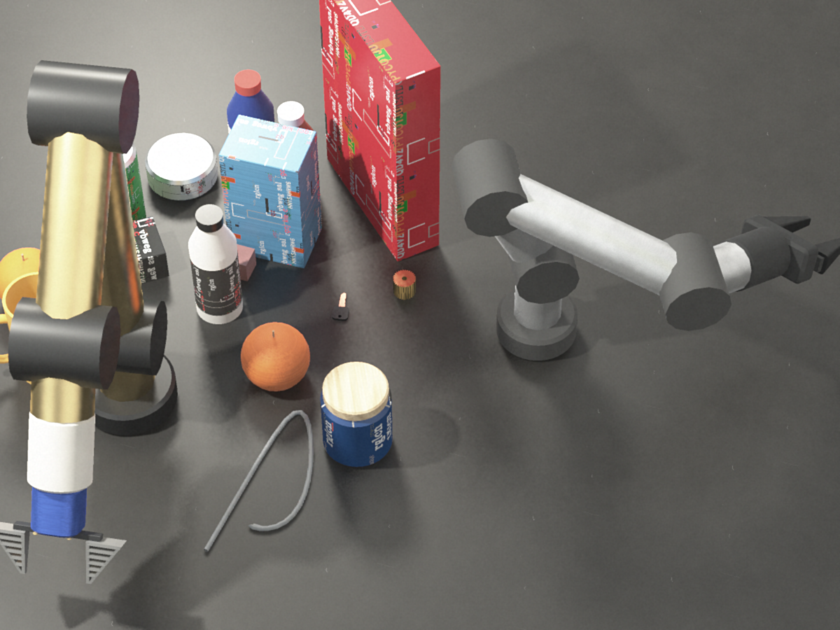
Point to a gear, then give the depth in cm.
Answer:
(404,284), 244.1 cm

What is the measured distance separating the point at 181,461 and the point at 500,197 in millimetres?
459

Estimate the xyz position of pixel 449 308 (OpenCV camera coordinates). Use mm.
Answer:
(34, -8, 2448)

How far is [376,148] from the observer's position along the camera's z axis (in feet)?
7.898

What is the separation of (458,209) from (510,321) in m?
0.210

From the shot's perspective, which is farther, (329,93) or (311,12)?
(311,12)

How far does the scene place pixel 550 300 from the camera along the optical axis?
2.328 m

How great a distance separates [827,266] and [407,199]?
0.474 meters

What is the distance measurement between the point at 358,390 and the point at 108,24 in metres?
0.751

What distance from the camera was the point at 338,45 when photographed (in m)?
2.393

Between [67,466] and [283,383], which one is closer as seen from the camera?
[67,466]

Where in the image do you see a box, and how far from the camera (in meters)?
(150, 250), 2.449 meters

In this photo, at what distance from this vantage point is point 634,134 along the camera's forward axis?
2622 millimetres

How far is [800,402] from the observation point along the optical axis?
236.2 cm

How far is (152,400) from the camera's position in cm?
232.2

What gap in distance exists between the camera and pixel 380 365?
7.862 ft

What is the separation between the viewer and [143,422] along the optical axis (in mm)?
2320

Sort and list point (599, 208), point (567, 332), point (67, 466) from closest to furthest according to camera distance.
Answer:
point (67, 466) < point (567, 332) < point (599, 208)

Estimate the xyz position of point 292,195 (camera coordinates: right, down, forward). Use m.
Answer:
(-0.143, -0.134, 2.392)
